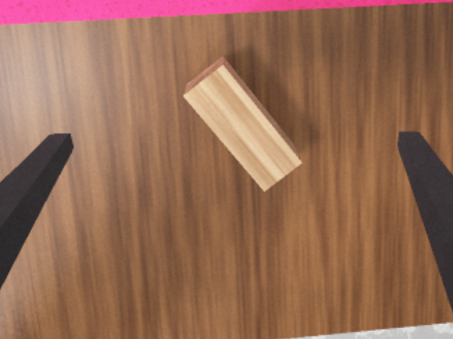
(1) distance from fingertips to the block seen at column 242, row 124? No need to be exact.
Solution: 11cm
